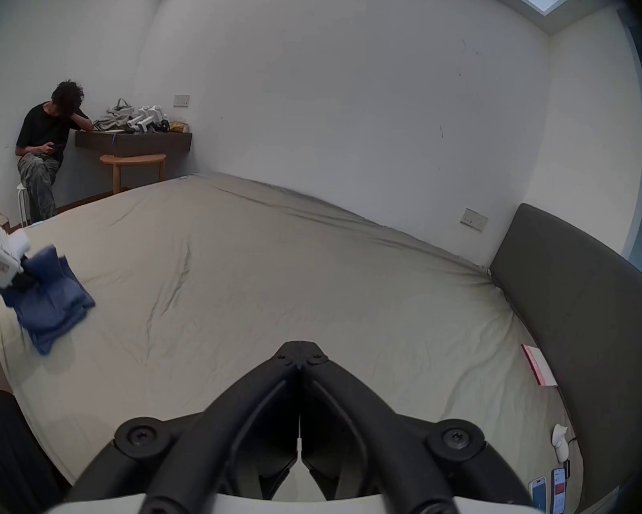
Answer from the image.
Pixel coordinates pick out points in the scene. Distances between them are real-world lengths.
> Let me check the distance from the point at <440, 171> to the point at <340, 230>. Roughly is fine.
~71 centimetres
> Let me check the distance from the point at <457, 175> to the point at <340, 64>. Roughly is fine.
~93 centimetres
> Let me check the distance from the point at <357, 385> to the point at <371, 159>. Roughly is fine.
~132 centimetres
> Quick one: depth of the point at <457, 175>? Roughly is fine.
~113 centimetres
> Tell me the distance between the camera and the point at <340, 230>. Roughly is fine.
~107 centimetres
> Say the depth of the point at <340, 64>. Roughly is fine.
~100 centimetres
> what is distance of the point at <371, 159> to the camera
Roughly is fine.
~121 centimetres
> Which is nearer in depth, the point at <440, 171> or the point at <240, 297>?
the point at <240, 297>
